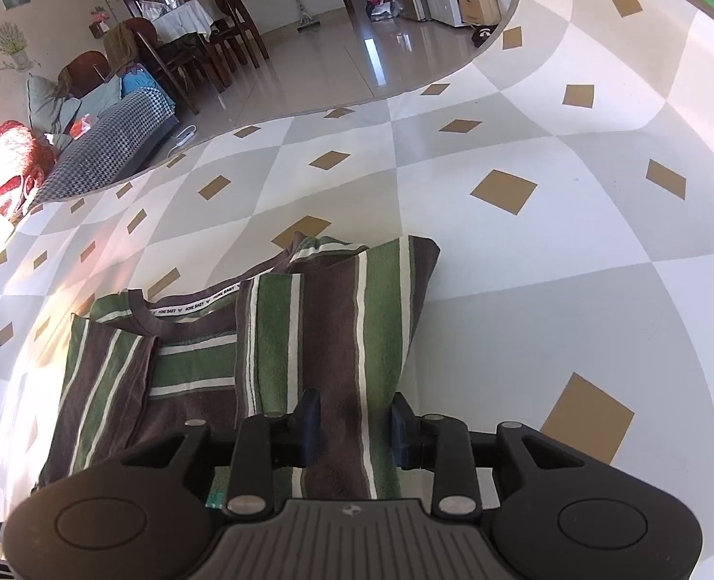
[INFO] 3D dist the houndstooth sofa at [108, 136] to the point at [534, 88]: 162.9 cm
[INFO] the point at [100, 178] → the point at [540, 329] length: 157.2 cm
[INFO] the point at [361, 266] camera range: 22.5 cm
[INFO] Distance (the point at [566, 279], the point at [523, 360]): 6.4 cm
[INFO] depth at the houndstooth sofa at [108, 136]: 121.2 cm
[INFO] true distance the point at [361, 266] to the point at [182, 325]: 14.7 cm
[INFO] depth reading for the point at [100, 178]: 114.0 cm
[INFO] the point at [540, 329] camera range: 18.5 cm
